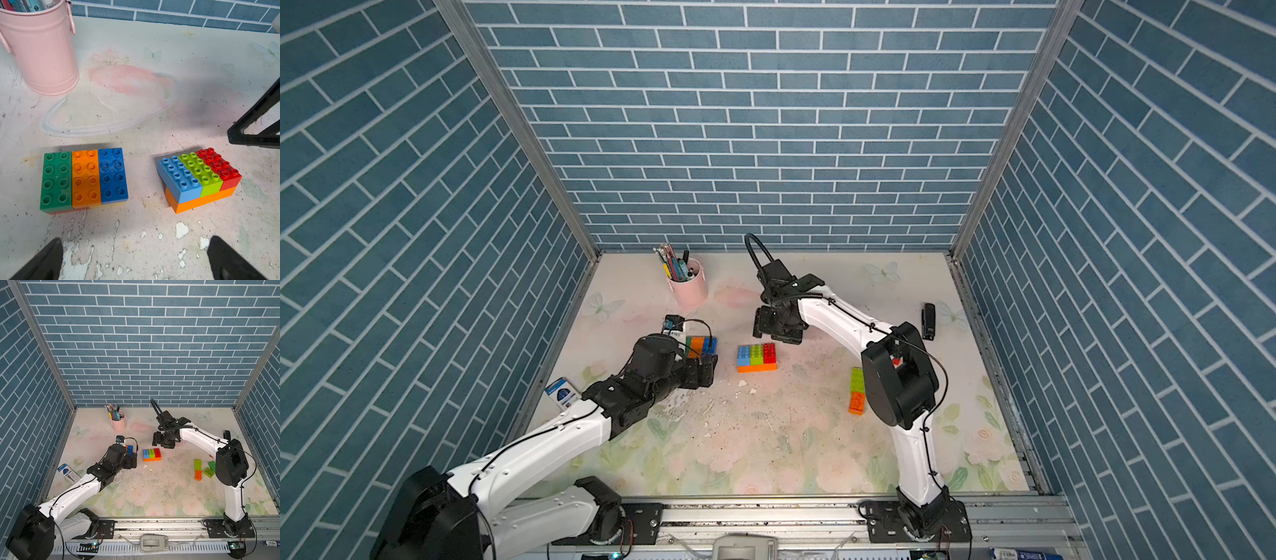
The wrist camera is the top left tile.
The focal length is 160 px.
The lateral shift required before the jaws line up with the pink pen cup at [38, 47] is 0.128 meters left.
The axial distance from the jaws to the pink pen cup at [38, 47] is 0.179 meters.
